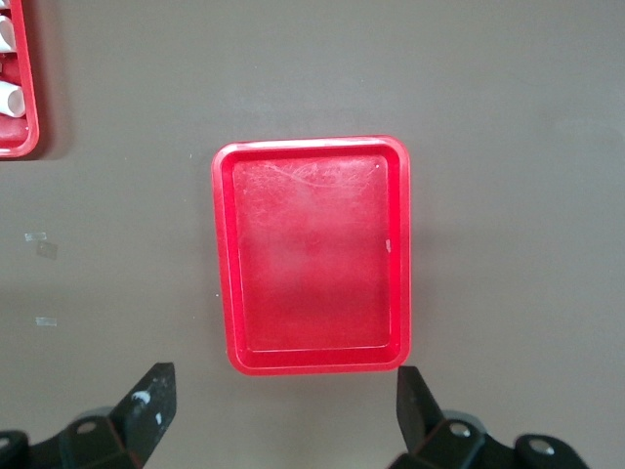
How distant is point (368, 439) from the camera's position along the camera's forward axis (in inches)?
23.62

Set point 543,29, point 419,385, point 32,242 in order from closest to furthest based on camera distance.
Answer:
point 419,385
point 543,29
point 32,242

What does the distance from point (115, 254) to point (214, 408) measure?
0.284m

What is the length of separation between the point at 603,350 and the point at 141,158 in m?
0.746

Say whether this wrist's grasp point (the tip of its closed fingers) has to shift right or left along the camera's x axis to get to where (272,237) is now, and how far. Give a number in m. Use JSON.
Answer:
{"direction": "left", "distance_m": 0.050}

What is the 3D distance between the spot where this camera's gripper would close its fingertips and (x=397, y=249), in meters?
0.398

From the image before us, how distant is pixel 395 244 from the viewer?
542mm

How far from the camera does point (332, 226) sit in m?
0.546

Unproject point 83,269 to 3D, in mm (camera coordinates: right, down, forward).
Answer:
(-347, 50, 562)

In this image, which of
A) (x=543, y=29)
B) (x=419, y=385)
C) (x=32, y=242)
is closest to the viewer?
(x=419, y=385)

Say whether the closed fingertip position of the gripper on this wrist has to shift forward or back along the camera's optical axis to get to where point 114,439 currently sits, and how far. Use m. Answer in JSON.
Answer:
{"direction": "back", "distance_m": 0.059}

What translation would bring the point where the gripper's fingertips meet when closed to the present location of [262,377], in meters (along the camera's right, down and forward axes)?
(-0.071, 0.160, 0.422)

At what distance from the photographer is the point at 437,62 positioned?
0.511 metres

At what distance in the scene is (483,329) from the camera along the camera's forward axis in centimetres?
57.0

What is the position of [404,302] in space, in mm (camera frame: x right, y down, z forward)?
(131, 97, 550)

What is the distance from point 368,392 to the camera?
58.7cm

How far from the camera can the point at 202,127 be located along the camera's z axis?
528mm

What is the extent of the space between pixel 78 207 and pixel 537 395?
2.469 ft

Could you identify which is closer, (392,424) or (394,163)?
(394,163)

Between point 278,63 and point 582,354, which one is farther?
point 582,354

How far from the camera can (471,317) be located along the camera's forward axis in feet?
1.858

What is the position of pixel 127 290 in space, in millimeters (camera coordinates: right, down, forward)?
(-282, 82, 566)

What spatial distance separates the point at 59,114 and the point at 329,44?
0.391 meters

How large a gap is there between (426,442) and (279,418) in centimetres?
55.2

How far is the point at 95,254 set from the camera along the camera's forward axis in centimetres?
55.8

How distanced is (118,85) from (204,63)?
0.409 ft

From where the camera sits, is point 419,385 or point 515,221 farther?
point 515,221
